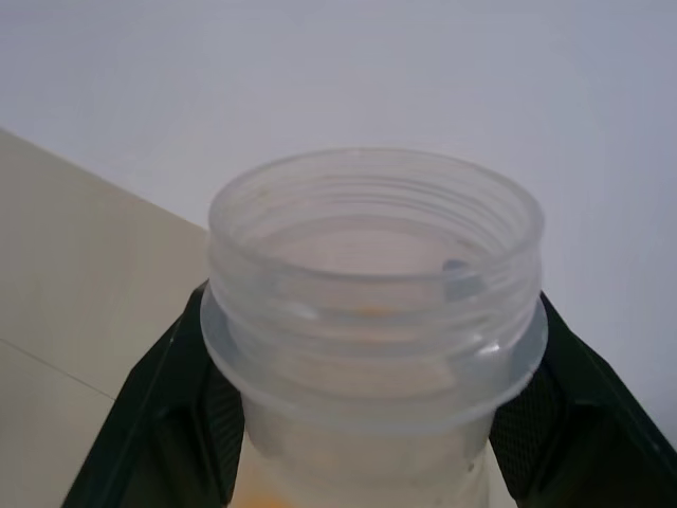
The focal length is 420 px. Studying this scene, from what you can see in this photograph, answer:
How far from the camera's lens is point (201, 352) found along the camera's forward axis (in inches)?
2.53

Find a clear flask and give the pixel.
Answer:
(374, 286)

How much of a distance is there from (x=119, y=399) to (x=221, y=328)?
18 mm

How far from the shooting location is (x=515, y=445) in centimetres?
6.8

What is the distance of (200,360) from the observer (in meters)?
0.06

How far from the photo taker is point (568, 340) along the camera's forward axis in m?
0.07

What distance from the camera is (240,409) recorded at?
0.07m

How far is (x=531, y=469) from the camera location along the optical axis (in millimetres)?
66

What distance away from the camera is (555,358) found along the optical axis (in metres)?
0.07

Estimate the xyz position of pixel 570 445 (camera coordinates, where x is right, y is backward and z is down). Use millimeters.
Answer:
(36, -62, 29)

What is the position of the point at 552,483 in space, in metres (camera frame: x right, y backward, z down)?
(0.034, -0.065, 0.036)

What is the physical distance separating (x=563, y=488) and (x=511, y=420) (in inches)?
0.46

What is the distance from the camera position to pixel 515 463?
6.9cm
